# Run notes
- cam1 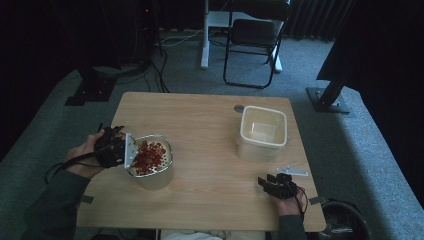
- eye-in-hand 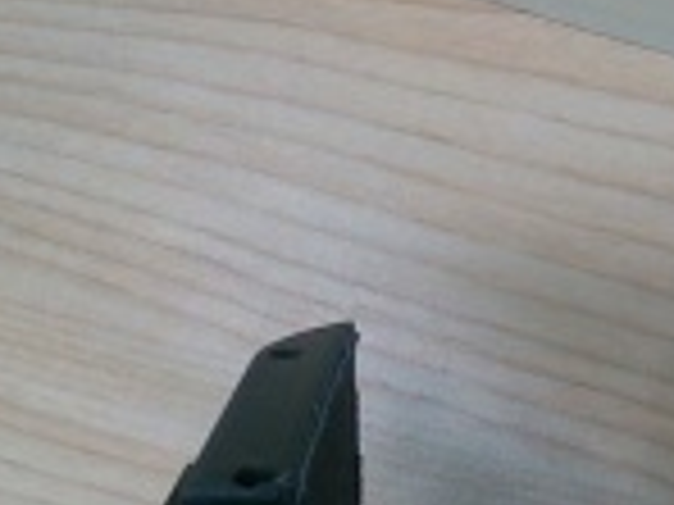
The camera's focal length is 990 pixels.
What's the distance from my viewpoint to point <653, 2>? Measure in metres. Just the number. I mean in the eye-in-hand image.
0.139
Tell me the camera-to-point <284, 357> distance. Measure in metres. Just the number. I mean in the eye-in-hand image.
0.096
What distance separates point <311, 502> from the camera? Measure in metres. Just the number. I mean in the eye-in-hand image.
0.075
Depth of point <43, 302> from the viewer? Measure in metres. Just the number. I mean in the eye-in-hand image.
0.155
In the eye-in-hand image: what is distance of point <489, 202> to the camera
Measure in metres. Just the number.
0.139
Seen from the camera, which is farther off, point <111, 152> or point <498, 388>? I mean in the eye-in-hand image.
point <111, 152>
